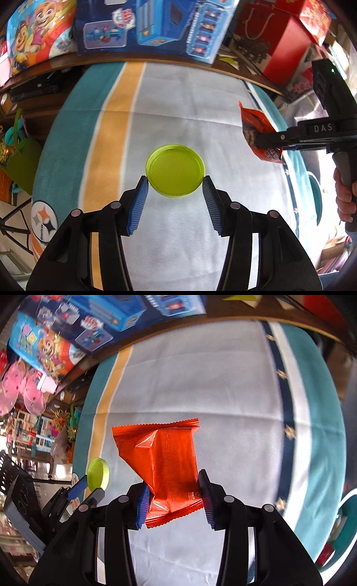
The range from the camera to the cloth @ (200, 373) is 0.199 m.
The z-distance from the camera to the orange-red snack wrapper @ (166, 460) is 0.107 m.
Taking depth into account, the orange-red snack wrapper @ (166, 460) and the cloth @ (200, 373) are 0.159 m apart.
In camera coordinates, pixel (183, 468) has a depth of 0.108 m.
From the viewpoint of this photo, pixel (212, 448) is 0.174 m away.
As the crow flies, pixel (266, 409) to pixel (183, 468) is 0.136 m.
